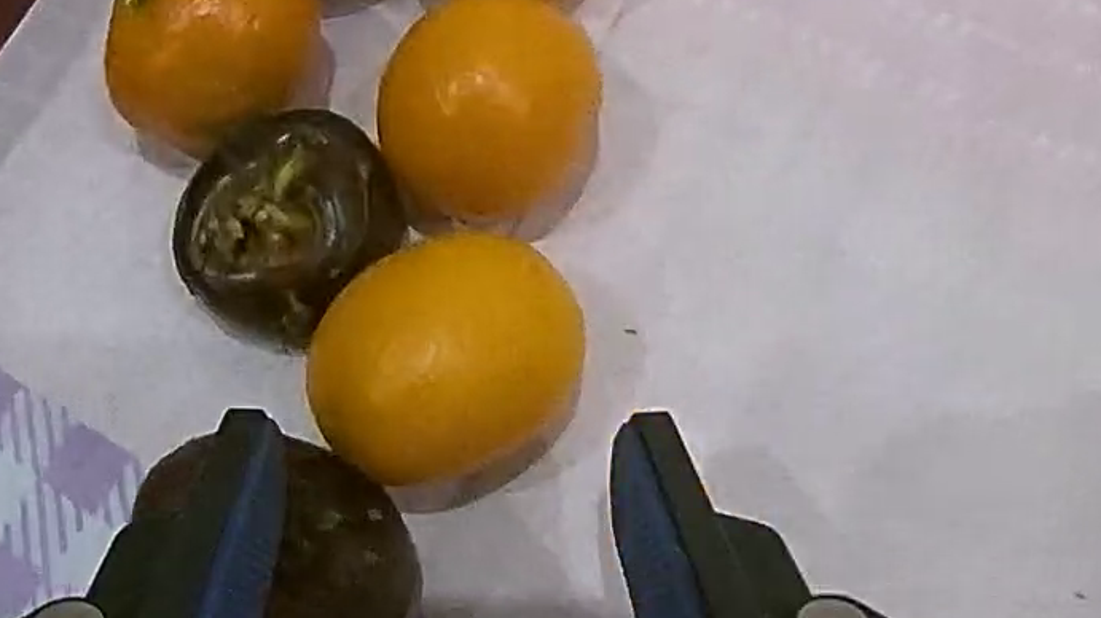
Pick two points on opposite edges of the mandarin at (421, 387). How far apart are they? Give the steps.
Physical span ≈ 4.1 cm
Opposite edges: (337, 451), (565, 280)
Span in the image = √((565 − 337)² + (451 − 280)²) = 285 px
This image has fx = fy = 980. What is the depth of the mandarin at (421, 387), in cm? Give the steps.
Depth = focal length × physical span ÷ span in the image = 980 × 4.1 ÷ 285 = 14.1 cm
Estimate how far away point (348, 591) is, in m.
0.123
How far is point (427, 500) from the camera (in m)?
0.150
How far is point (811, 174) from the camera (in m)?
0.171
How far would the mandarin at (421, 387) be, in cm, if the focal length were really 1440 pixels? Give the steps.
Depth = focal length × physical span ÷ span in the image = 1440 × 4.1 ÷ 285 = 20.7 cm
